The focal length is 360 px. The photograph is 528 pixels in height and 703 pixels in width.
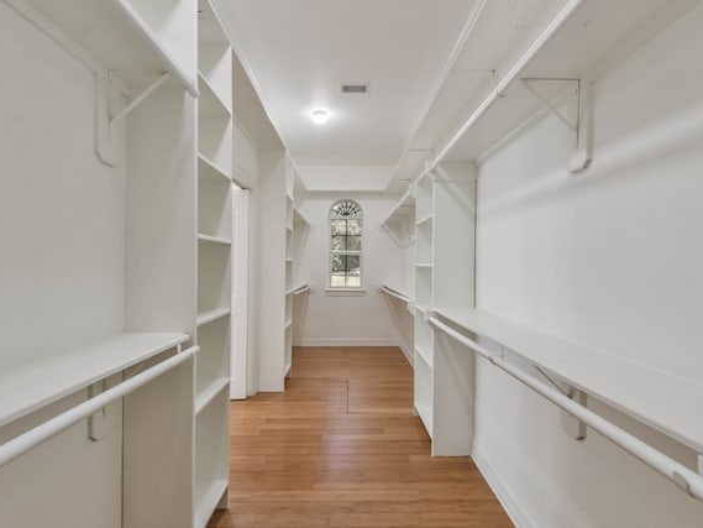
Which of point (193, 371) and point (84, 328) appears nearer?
point (84, 328)

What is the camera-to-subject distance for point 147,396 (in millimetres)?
1385

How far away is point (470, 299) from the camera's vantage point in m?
2.37

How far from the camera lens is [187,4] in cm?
138

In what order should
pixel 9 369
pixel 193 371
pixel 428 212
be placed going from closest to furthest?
pixel 9 369 < pixel 193 371 < pixel 428 212

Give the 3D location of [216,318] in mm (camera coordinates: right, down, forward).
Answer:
(-627, 252, 1679)

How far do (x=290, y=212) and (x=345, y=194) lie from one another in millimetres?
1884

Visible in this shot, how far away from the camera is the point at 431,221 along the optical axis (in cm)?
271

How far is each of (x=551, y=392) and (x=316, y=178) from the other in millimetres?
4698

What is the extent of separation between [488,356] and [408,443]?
4.83 ft

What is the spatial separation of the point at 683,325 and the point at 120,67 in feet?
6.01

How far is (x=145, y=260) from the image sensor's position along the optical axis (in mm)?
1381

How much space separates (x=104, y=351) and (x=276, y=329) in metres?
2.42

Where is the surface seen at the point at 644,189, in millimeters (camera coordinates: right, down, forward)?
(832, -211, 1034)

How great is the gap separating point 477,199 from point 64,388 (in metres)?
2.25

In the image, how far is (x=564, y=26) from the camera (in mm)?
893

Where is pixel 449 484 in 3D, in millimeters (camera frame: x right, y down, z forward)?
(555, 1252, 2066)

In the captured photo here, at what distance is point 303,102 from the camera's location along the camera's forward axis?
3.40 m

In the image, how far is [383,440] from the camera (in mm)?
2560

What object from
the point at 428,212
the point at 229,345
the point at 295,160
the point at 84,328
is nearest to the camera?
the point at 84,328

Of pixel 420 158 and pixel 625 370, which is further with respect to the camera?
pixel 420 158

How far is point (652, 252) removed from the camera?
100cm

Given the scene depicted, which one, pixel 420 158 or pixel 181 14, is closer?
pixel 181 14
